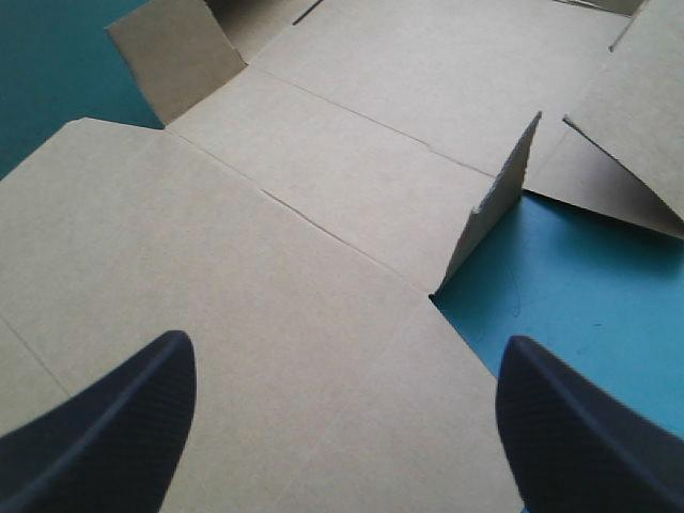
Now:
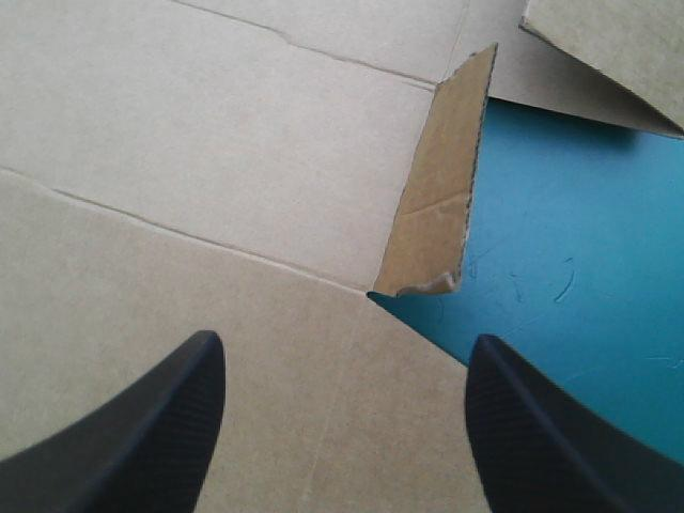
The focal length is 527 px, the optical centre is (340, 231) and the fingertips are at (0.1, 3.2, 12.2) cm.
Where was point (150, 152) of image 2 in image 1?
[324, 184]
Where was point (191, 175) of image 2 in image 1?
[342, 201]
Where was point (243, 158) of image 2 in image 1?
[378, 200]
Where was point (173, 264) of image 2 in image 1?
[310, 245]
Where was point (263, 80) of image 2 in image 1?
[407, 165]
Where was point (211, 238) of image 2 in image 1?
[339, 236]
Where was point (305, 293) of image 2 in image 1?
[386, 283]
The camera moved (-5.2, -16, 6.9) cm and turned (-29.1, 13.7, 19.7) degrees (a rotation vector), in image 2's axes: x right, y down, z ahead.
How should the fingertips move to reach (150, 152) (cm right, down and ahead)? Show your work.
Same point in image 1: (324, 184)
Lens distortion: small
Corrected for the turn = (324, 184) rotated by (29.1, -13.7, -19.7) degrees = (104, -95)
Disparity in y = -95 - 152 = -247 px
Pixels from centre = -95 - 231 = -326 px
Depth = (focal length * move down - pixels from centre * move ahead) / disparity = (527 * (-16) - (-326) * 6.9) / (-247) = (-8432 - (-2249.4)) / (-247) = -6182.6 / (-247) = 25.0 cm
Right of the camera = (x - centre x) * depth / focal length = (150 - 340) * 25.0 / 527 = -9.0 cm
Down from the camera = (y - centre y) * depth / focal length = (152 - 231) * 25.0 / 527 = -3.7 cm
Offset = (right, down, depth) - fingertips = (-9.0, -3.7, 25.0) - (0.1, 3.2, 12.2) = (-9.1, -6.9, 12.8) cm
If I closed now, would that point be between the fingertips? no
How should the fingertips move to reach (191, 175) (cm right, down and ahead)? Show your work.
Same point in image 1: (342, 201)
Lens distortion: small
Corrected for the turn = (342, 201) rotated by (29.1, -13.7, -19.7) degrees = (136, -78)
Disparity in y = -78 - 175 = -253 px
Pixels from centre = -78 - 231 = -309 px
Depth = (focal length * move down - pixels from centre * move ahead) / disparity = (527 * (-16) - (-309) * 6.9) / (-253) = (-8432 - (-2132.1)) / (-253) = -6299.9 / (-253) = 24.9 cm
Right of the camera = (x - centre x) * depth / focal length = (191 - 340) * 24.9 / 527 = -7.0 cm
Down from the camera = (y - centre y) * depth / focal length = (175 - 231) * 24.9 / 527 = -2.6 cm
Offset = (right, down, depth) - fingertips = (-7.0, -2.6, 24.9) - (0.1, 3.2, 12.2) = (-7.1, -5.8, 12.7) cm
If I closed now, would that point be between the fingertips? no
